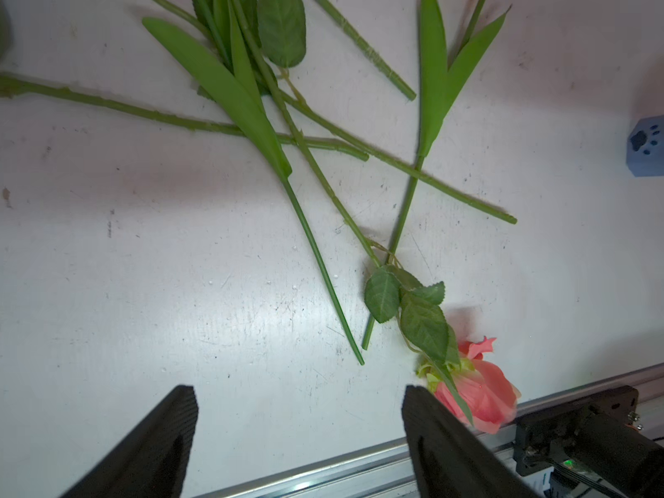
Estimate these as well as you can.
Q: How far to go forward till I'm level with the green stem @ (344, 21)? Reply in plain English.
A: The green stem @ (344, 21) lies ahead of the gripper tips, along the gripper axis, by 0.182m.
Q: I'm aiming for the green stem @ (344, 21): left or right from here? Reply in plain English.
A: To bring the tool in line with the green stem @ (344, 21), nudge it right.
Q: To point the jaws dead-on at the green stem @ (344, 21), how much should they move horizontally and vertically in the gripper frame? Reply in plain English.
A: To line the gripper up with the green stem @ (344, 21) in its own frame, it should move 0.034m right and 0.131m up.
